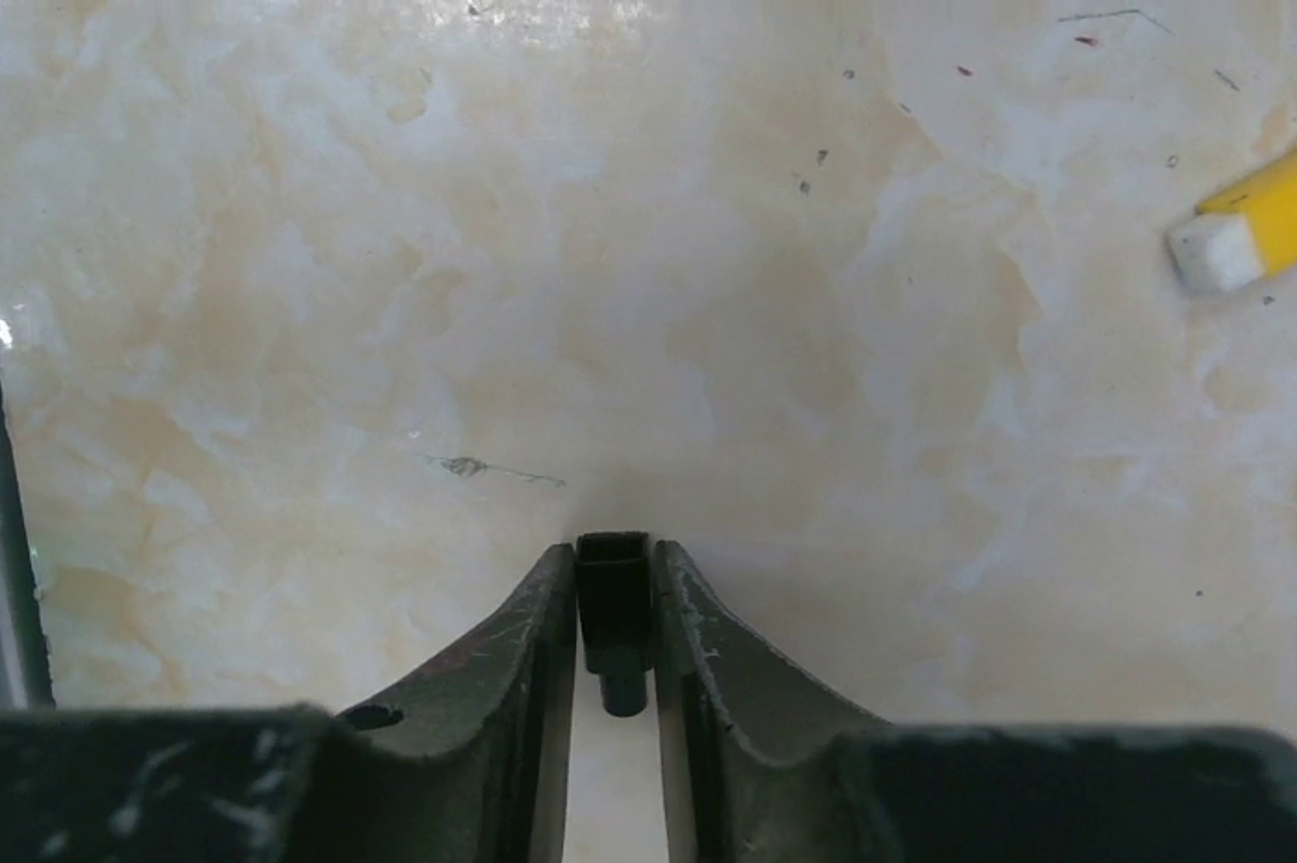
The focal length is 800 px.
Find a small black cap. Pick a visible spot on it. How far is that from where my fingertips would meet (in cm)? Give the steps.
Where the fingertips would meet: at (614, 560), depth ≈ 14.9 cm
Small black cap: at (610, 593), depth ≈ 14.3 cm
Ahead = object depth − fingertip depth = 14.3 − 14.9 = -0.6 cm
Right of the fingertips ≈ -0.1 cm
Down from the fingertips ≈ 0.5 cm
Total distance = √(ahead² + right² + down²) = √((-0.6)² + (-0.1)² + 0.5²) = 0.8 cm
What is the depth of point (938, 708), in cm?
16.1
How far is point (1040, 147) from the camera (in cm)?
12.8
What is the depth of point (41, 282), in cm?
13.7
